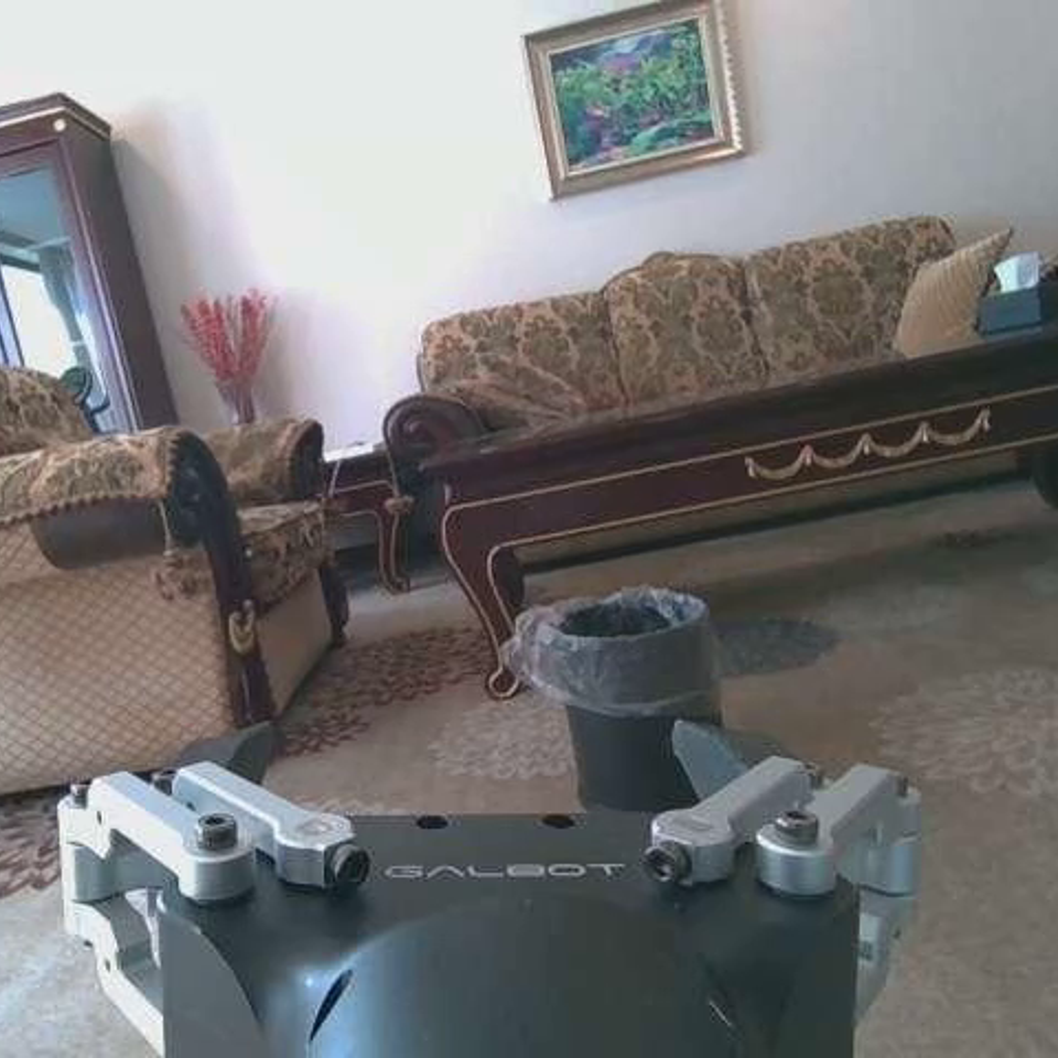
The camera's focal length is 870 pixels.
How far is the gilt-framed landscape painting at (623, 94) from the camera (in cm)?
333.5
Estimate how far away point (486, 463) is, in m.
1.649
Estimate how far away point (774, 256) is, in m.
3.208
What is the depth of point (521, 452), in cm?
163.8
